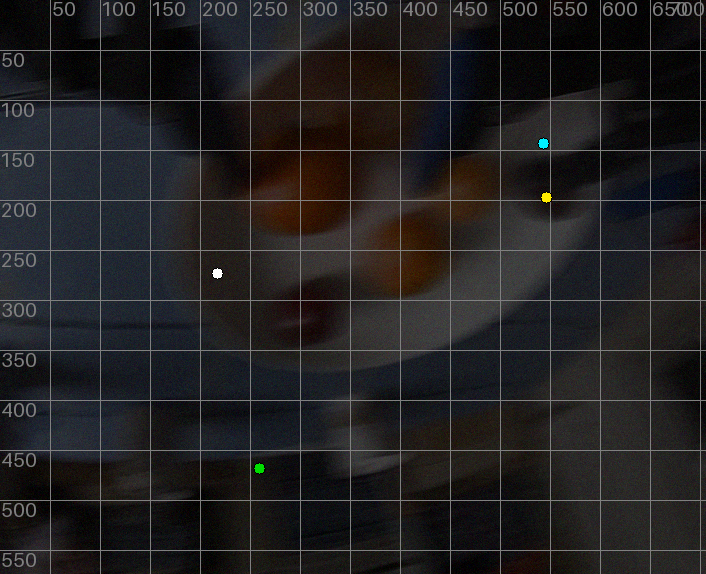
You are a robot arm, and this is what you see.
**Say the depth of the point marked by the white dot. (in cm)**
~19.7cm

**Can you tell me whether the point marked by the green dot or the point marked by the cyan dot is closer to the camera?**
the point marked by the cyan dot

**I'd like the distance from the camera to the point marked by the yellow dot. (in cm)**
~19.6cm

